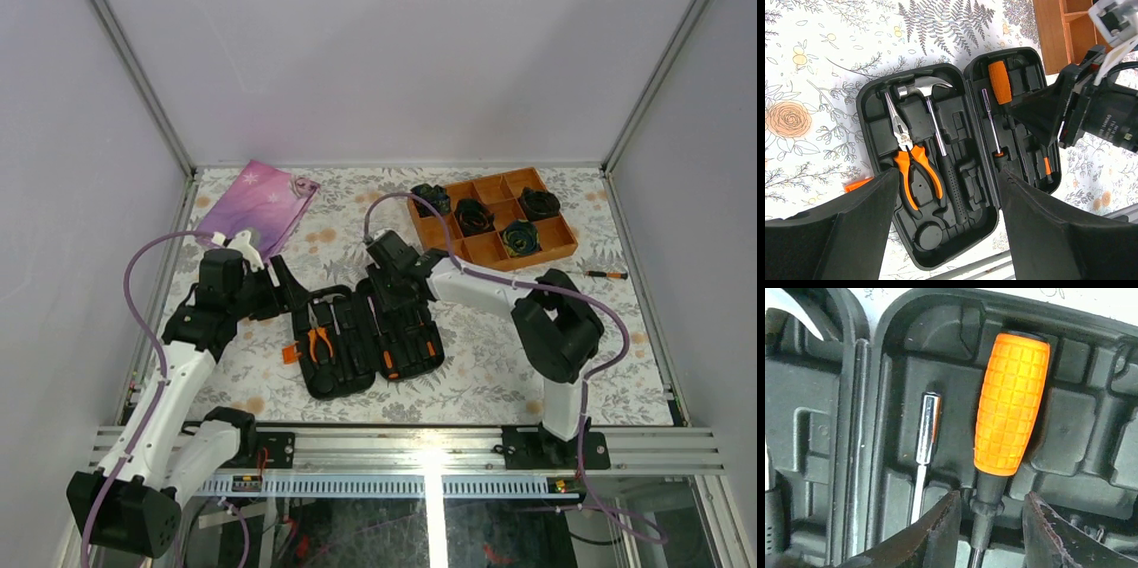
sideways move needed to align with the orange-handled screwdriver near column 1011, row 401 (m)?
0.009m to the right
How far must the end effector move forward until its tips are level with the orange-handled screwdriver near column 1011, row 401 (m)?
Roughly 0.030m
